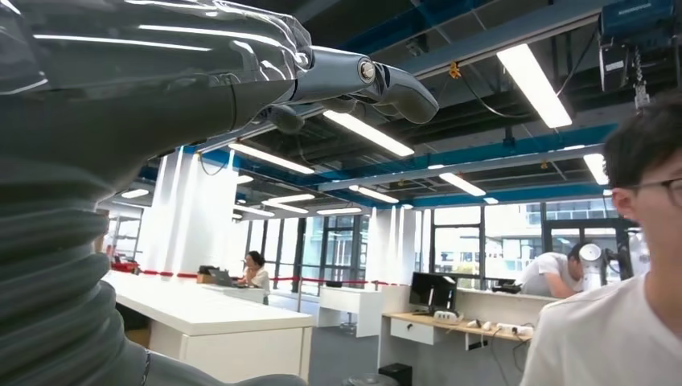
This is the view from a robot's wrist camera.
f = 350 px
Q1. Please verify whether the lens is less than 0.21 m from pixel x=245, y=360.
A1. no

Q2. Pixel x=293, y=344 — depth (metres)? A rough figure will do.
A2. about 0.52 m

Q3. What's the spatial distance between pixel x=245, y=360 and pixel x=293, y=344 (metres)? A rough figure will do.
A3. about 0.08 m

